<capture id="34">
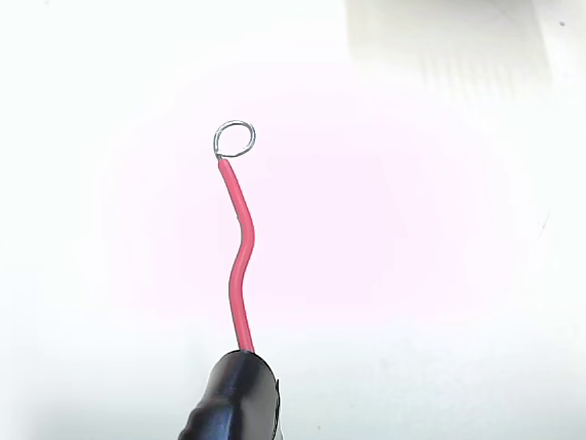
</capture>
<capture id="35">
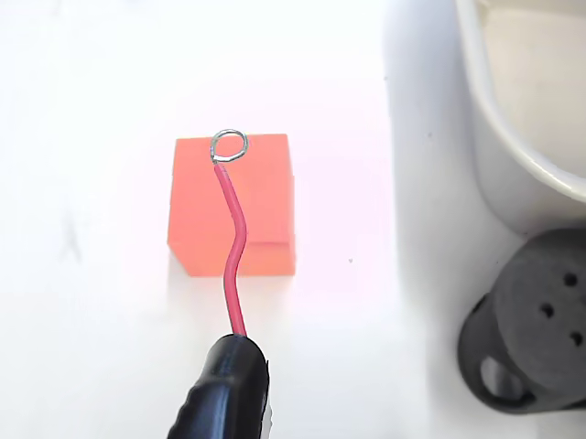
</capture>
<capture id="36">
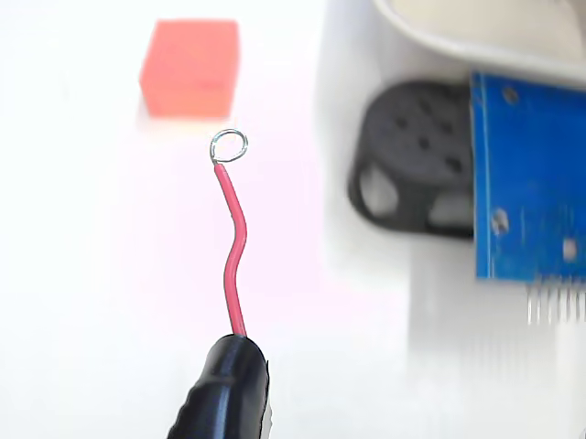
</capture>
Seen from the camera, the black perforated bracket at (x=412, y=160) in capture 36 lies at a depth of 0.281 m.
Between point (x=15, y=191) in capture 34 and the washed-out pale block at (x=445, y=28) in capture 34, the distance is 0.195 m.
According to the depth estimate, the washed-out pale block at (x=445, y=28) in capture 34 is 0.295 m from the camera.
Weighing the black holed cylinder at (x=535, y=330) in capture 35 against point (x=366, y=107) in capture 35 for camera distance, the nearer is the black holed cylinder at (x=535, y=330) in capture 35.
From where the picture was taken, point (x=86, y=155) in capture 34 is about 0.267 m away.
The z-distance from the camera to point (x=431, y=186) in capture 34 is 0.261 m.
